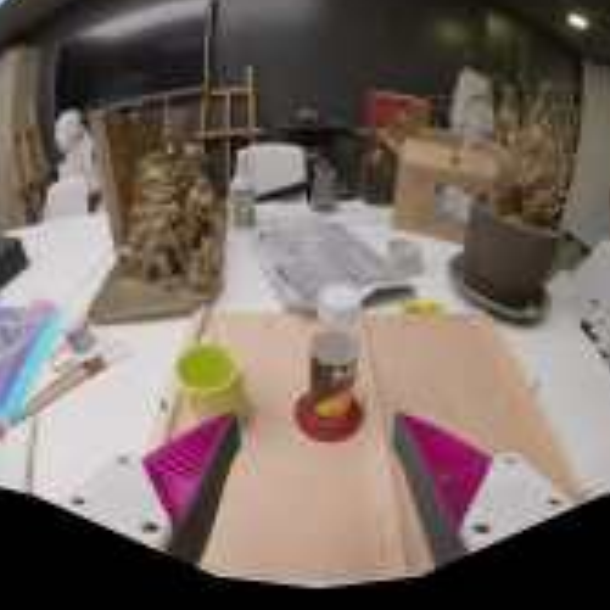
The red coaster — depth? [m] 0.379 m.
How far off is the surface at (235, 118) from the surface at (312, 462)? [m] 2.428 m.
Point to the yellow-green mug. (210, 378)
